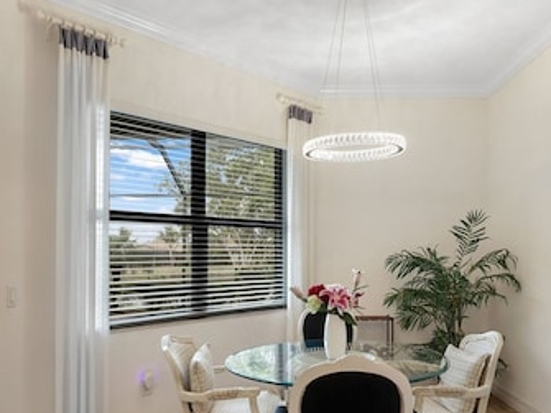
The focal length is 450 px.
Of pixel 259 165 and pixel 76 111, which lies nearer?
pixel 76 111

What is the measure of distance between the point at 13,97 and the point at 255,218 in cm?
209

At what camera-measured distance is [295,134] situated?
442 cm

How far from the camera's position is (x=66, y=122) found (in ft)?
9.85

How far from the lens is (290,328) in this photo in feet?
13.7

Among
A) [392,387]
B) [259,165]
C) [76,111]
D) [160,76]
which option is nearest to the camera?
[392,387]

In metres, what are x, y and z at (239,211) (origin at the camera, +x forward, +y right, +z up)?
(4.14, -0.32, -0.06)

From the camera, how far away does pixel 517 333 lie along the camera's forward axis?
3.81 meters

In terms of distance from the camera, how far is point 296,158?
438cm

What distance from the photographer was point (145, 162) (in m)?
3.57

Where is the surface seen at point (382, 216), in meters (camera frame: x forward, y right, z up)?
(4.58, 1.10, -0.12)

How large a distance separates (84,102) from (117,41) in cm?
57

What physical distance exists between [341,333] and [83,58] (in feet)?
7.81

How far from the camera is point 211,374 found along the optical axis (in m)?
2.39

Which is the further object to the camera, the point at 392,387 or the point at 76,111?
the point at 76,111

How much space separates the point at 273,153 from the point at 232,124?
54 cm

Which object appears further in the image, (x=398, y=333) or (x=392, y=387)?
(x=398, y=333)

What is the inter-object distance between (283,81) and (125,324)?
2.65 metres

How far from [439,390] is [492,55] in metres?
3.01

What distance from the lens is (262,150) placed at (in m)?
4.36

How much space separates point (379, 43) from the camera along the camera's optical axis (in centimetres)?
380

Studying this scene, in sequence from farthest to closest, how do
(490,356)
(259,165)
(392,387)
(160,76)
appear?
(259,165) → (160,76) → (490,356) → (392,387)

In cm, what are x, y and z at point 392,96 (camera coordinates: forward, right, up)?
(470, 119, 109)
